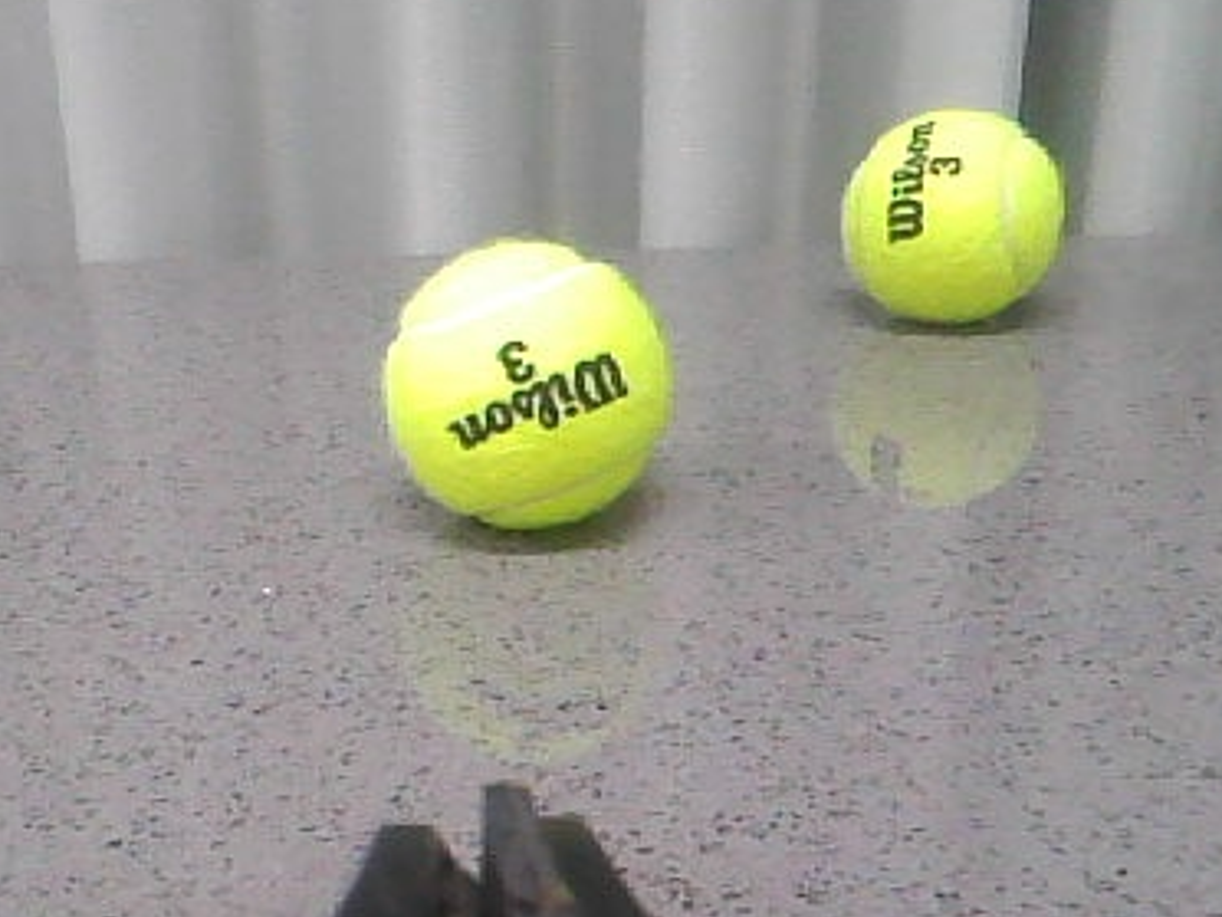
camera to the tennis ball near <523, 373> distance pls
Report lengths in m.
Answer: Looks like 0.352 meters.
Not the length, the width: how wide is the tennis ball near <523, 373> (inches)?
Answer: About 2.5 inches, judging by the image.
